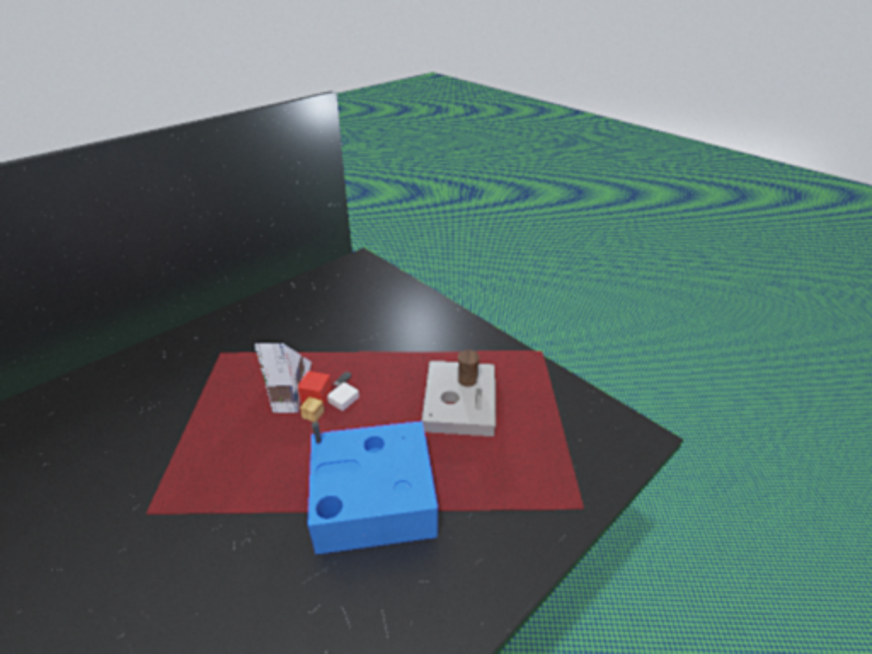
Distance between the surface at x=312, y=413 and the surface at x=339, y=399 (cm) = 5.7
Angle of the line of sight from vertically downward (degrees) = 52
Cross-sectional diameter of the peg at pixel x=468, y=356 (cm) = 3.9
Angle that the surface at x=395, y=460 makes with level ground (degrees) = 0
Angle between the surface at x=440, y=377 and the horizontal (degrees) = 0
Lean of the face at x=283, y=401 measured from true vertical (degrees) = 0
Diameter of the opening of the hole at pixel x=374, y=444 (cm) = 3.3
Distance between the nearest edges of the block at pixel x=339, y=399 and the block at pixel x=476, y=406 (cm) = 12.9
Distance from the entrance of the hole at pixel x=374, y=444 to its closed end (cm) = 3.0
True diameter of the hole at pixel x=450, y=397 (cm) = 3.6
